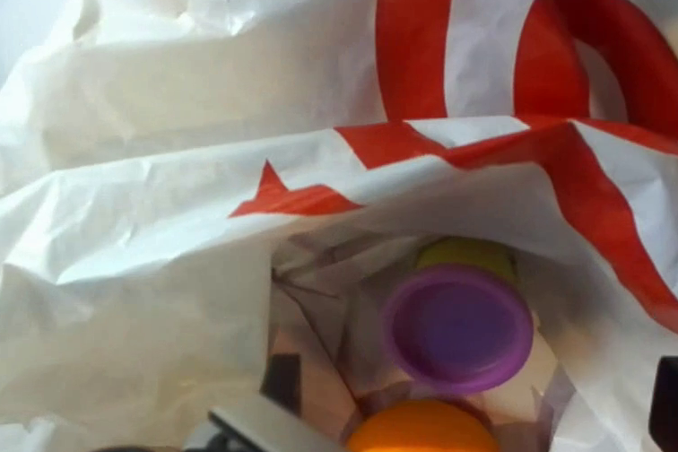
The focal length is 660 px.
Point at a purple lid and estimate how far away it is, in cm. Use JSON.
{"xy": [457, 317], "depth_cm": 21.1}
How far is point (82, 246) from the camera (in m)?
0.178
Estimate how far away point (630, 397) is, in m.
0.213
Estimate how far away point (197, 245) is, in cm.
16.8
